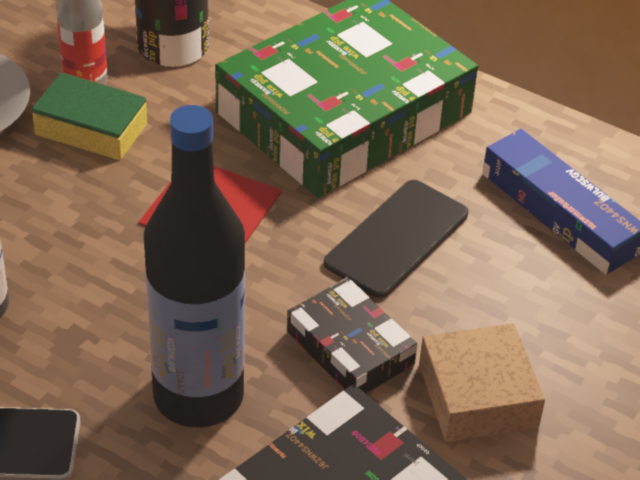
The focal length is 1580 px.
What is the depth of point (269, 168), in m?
1.511
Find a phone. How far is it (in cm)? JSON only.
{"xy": [396, 238], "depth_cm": 143.9}
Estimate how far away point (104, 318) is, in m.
1.369
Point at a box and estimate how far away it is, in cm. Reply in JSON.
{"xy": [344, 91], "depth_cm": 149.9}
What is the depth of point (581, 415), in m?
1.314
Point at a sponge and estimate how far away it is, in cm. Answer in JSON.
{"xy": [90, 116], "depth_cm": 150.1}
